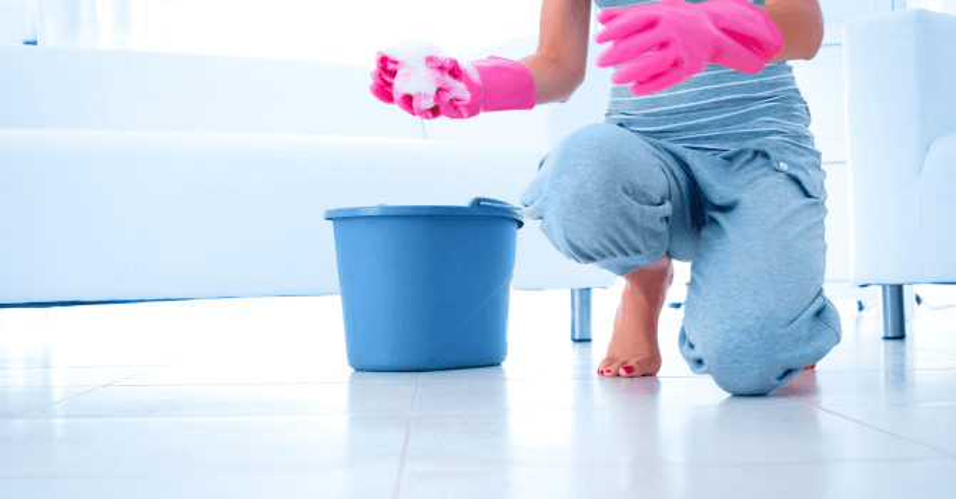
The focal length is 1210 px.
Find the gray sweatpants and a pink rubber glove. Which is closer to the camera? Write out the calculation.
Gray sweatpants: pixel (707, 231), depth ≈ 188.9 cm
Pink rubber glove: pixel (448, 83), depth ≈ 162.2 cm
Compare the depths: 162.2 < 188.9
Closer to the camera: pink rubber glove
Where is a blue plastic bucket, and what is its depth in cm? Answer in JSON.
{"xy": [425, 284], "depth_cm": 211.4}
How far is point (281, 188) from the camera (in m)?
2.529
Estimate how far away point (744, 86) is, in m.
1.916
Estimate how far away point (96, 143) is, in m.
2.436
